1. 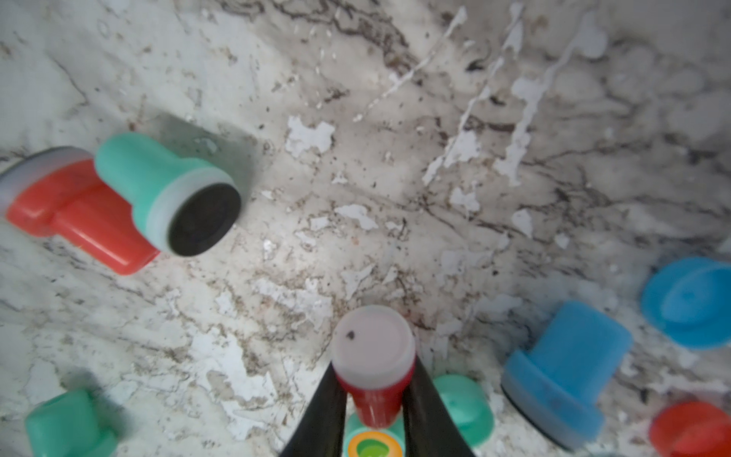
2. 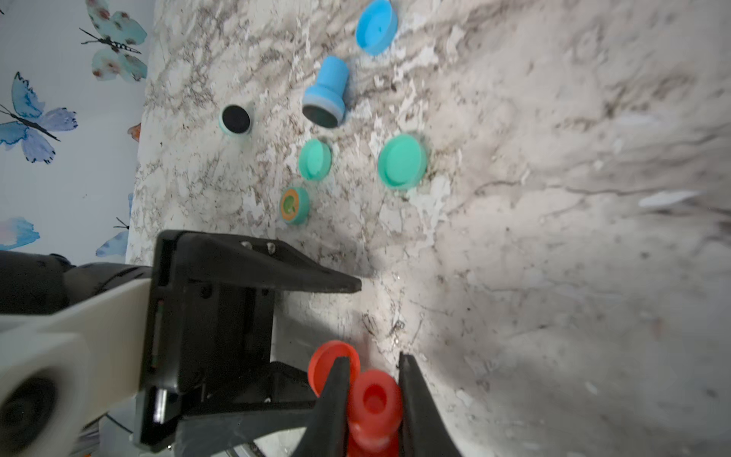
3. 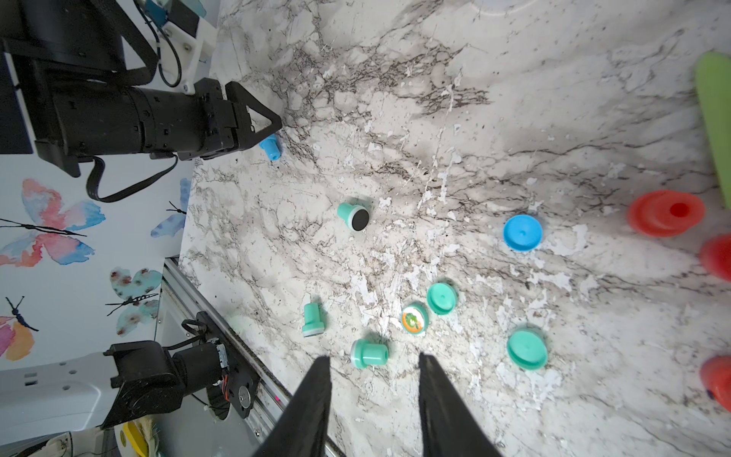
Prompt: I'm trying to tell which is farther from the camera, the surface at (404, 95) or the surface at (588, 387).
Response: the surface at (404, 95)

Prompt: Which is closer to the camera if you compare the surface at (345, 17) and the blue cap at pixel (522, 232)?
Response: the blue cap at pixel (522, 232)

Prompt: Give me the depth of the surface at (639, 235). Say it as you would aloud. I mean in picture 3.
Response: seventeen centimetres

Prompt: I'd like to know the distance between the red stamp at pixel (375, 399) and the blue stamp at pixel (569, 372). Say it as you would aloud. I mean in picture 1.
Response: six centimetres

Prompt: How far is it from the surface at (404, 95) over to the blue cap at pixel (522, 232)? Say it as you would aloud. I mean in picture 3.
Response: seventeen centimetres

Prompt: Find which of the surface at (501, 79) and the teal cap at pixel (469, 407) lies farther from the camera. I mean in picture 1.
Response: the teal cap at pixel (469, 407)

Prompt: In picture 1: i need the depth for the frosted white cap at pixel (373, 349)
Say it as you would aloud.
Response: eight centimetres

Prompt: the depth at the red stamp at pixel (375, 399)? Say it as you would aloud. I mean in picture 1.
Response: seven centimetres

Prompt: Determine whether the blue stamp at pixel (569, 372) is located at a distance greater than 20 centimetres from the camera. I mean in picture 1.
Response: nope

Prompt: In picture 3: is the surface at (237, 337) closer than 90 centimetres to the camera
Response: yep

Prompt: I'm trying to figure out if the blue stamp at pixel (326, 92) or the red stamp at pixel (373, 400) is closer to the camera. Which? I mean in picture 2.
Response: the red stamp

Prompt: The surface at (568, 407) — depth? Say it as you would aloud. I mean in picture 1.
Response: seven centimetres

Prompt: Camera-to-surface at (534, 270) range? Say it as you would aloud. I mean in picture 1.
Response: nine centimetres

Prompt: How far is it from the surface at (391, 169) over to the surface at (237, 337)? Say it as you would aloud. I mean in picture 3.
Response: thirty-seven centimetres

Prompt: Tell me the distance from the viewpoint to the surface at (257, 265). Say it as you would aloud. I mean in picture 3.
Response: forty centimetres

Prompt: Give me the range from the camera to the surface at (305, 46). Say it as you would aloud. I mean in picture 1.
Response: seven centimetres

